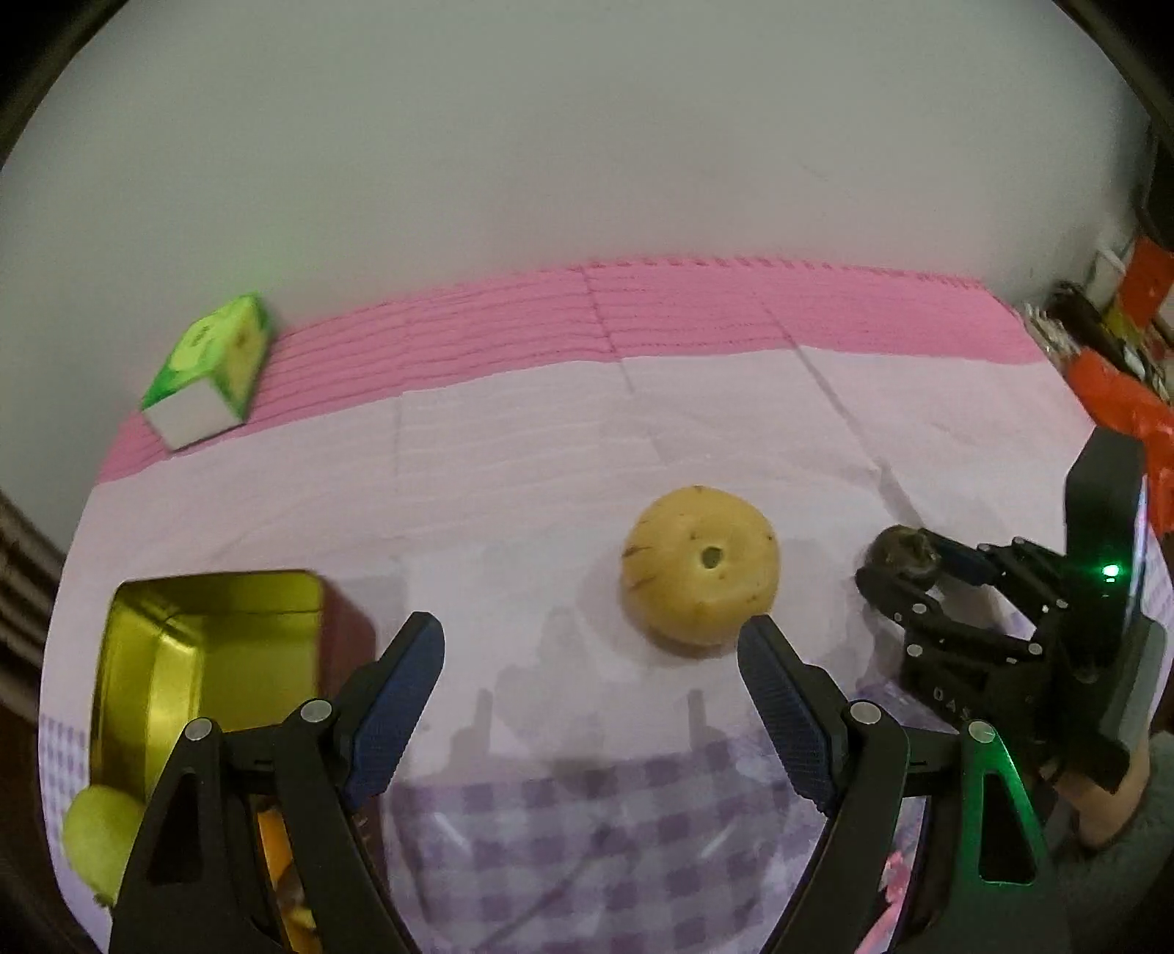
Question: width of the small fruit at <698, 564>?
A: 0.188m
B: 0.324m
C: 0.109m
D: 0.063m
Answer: D

